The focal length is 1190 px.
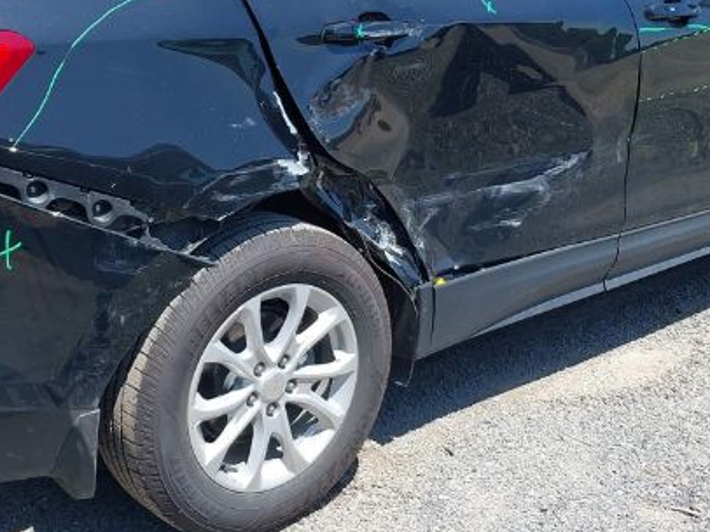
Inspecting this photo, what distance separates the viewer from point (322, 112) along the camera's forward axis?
2.85 meters

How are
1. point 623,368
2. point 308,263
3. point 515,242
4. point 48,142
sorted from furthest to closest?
point 623,368
point 515,242
point 308,263
point 48,142

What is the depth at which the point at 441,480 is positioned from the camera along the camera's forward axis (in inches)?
133

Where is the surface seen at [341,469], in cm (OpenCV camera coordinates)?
(-4, 53, 318)

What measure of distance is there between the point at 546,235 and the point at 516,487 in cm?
73

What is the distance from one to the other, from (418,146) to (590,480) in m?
1.06

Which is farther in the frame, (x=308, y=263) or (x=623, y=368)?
(x=623, y=368)

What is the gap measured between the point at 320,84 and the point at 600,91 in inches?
41.0

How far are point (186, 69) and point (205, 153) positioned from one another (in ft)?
0.63

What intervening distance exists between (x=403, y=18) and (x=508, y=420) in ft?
4.44

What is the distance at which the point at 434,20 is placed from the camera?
3.06 metres

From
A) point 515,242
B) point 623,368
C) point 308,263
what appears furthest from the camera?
point 623,368

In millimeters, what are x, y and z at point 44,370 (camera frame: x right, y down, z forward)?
(-667, 224, 2533)

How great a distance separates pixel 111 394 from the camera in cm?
270

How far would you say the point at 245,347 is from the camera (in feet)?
9.52

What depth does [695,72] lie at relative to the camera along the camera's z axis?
3.80 metres

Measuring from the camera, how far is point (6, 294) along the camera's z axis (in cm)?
243

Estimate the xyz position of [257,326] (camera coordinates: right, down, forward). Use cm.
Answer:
(-23, 14, 287)

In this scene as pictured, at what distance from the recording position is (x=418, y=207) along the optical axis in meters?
3.16

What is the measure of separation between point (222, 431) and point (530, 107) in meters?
1.25

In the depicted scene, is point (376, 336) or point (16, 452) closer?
point (16, 452)

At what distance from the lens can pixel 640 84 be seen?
3.63 metres

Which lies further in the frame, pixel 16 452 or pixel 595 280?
pixel 595 280
